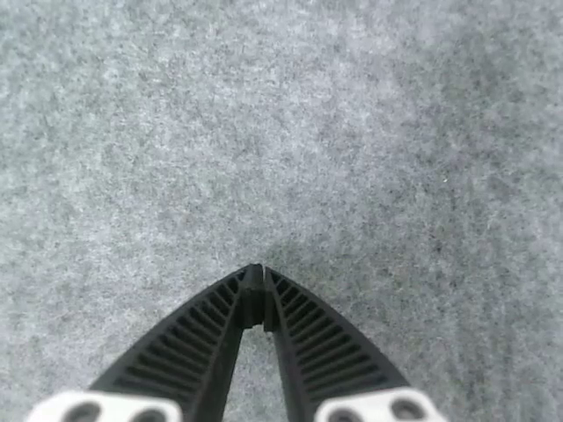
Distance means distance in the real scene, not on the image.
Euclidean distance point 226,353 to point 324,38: 0.117 m.
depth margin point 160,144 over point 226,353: 0.051 m.
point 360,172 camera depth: 0.144 m.
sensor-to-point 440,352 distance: 0.136 m.
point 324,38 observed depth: 0.150 m.
